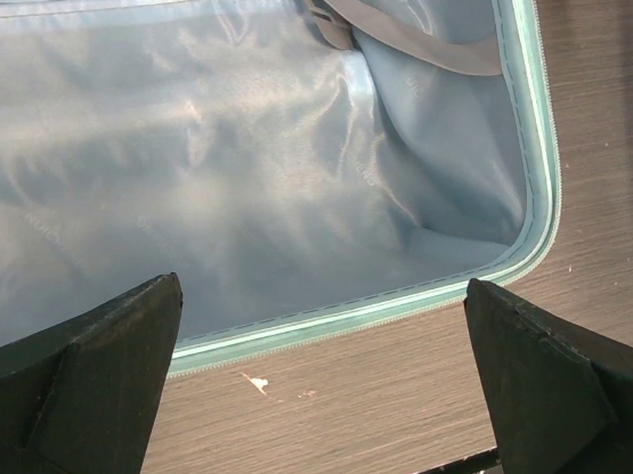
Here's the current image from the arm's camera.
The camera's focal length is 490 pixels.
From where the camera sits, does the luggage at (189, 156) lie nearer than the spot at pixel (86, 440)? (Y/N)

N

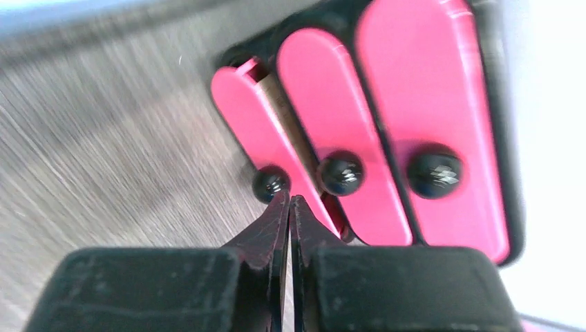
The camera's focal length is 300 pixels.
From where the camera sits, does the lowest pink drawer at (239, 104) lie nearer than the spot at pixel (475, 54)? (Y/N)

N

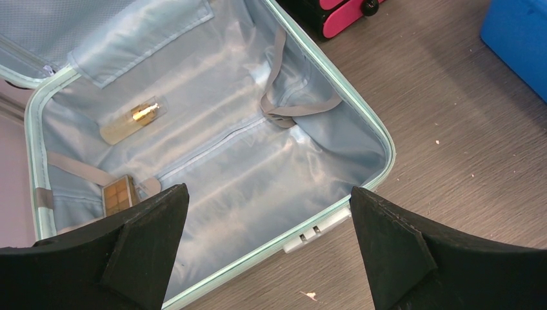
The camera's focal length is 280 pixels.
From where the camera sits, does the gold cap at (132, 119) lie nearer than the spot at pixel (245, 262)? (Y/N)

N

